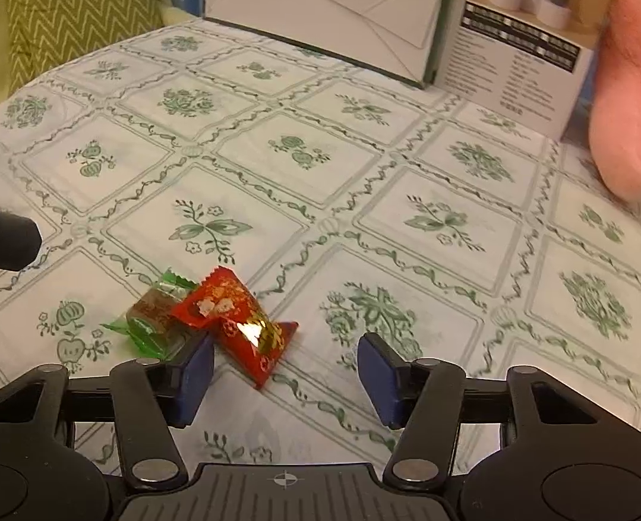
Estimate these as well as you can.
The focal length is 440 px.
From the camera, how far is the spot at pixel (x=291, y=383)?
=> 17.4cm
From the camera, how far is the spot at pixel (x=19, y=48)?
=> 83.9cm
From the camera, how far is the spot at pixel (x=266, y=243)?
=> 22.4cm
From the camera, how far is the spot at pixel (x=392, y=283)?
=> 21.6cm
